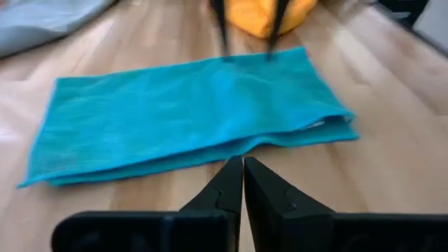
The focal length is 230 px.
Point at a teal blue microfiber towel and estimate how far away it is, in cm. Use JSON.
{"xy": [143, 122], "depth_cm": 21.6}
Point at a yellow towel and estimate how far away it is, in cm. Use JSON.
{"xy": [250, 12], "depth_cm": 35.9}
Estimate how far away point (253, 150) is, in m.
0.196
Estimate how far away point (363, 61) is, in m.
0.301
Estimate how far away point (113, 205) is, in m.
0.160
